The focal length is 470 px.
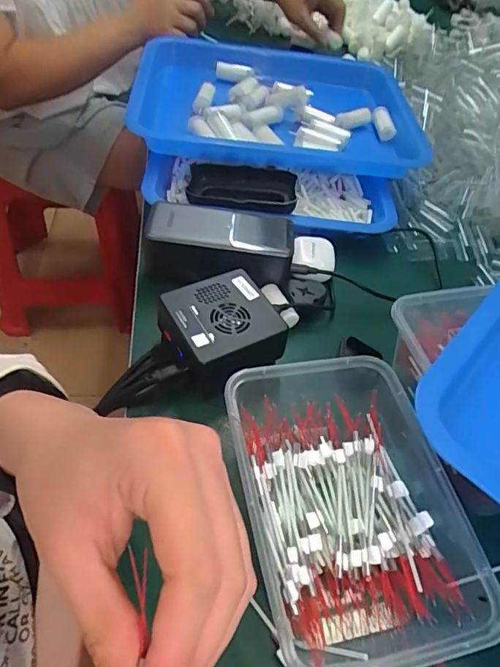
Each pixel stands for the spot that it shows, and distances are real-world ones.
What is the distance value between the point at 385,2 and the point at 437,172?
0.547m

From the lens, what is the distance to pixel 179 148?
49.1cm

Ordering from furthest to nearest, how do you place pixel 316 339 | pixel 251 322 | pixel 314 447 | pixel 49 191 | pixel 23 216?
pixel 23 216 > pixel 49 191 > pixel 316 339 > pixel 251 322 > pixel 314 447

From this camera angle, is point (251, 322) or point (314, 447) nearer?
point (314, 447)

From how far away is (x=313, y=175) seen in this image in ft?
1.787

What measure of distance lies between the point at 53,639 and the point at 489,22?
1.273m

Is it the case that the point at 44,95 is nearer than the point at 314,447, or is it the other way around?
the point at 314,447

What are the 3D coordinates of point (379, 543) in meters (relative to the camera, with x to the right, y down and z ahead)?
(0.075, 0.122, 0.272)

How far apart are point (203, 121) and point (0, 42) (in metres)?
0.378

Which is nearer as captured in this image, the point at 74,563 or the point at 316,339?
the point at 74,563

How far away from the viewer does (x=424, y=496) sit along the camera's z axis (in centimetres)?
29.3

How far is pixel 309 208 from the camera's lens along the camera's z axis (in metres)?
0.499

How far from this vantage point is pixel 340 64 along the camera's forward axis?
66.4 centimetres

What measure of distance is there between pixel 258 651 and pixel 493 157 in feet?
1.800

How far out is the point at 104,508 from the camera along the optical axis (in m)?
0.152

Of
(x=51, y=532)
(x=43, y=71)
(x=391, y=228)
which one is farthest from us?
(x=43, y=71)

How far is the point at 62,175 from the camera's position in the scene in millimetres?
864

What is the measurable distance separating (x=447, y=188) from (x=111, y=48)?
0.536 metres

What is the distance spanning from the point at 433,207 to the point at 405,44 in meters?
0.445

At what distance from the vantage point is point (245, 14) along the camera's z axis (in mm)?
843

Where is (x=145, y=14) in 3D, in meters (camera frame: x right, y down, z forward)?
(-0.149, -0.456, 0.672)

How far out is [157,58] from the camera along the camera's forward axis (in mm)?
594

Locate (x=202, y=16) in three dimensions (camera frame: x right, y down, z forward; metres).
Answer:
(-0.070, -0.466, 0.691)
